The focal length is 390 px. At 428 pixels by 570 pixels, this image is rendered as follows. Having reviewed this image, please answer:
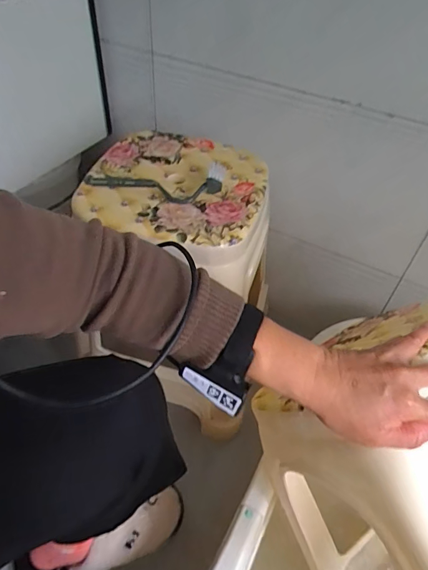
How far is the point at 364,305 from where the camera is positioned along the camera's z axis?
2.886 ft

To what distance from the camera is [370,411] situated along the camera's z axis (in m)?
0.335

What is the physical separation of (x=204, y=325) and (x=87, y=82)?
113.1 cm

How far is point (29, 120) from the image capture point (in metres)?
1.220

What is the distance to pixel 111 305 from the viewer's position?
12.89 inches

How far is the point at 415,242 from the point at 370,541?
53.6 centimetres

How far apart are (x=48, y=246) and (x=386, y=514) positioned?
16.72 inches

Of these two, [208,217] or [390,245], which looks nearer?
[208,217]

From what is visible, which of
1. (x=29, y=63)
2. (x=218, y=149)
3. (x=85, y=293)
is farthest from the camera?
(x=29, y=63)

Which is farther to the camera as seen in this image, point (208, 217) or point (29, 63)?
point (29, 63)

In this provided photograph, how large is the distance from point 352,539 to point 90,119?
1343 millimetres

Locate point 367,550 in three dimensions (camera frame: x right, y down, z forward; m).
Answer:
(0.249, 0.429, 0.634)

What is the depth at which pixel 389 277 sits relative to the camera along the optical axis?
2.716 feet

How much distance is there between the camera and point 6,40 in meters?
0.883

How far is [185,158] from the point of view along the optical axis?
679mm

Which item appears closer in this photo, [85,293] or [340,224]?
[85,293]

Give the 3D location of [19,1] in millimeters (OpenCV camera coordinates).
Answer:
(-366, -532, 736)

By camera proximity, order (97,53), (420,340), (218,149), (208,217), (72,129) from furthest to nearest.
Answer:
(72,129)
(97,53)
(218,149)
(208,217)
(420,340)

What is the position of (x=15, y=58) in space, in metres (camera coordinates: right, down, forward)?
(-0.484, -0.553, 0.960)

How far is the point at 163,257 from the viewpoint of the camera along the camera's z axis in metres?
0.352

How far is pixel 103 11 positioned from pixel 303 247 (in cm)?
62.2

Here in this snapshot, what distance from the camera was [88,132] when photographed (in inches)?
53.18

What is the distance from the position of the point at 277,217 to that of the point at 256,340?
1.888 ft
